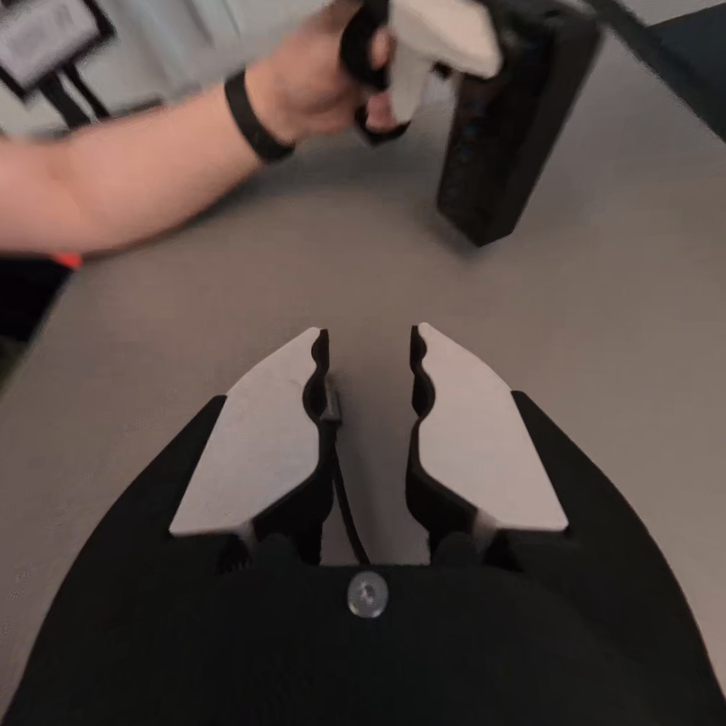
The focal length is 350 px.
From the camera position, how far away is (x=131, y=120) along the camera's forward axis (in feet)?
0.98

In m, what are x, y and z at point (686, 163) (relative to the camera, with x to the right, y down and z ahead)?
(0.221, -0.137, 0.226)

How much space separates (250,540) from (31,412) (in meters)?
0.33

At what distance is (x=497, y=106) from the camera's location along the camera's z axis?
0.511 ft

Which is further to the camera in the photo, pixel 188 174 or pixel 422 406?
pixel 188 174

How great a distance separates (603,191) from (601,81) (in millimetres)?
143

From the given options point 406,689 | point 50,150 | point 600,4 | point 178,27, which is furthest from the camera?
point 178,27

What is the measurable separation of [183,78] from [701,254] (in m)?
2.86

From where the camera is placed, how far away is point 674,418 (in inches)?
6.38

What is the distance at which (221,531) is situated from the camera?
64mm

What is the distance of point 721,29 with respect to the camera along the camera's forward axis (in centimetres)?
27.9

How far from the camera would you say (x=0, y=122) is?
2227mm

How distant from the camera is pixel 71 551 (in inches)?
8.53

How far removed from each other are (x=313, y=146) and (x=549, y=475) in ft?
1.32

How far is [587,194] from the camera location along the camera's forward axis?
0.24 meters

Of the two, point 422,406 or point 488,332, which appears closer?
point 422,406

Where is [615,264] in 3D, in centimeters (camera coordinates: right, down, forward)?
(15.5, -6.1, 20.7)
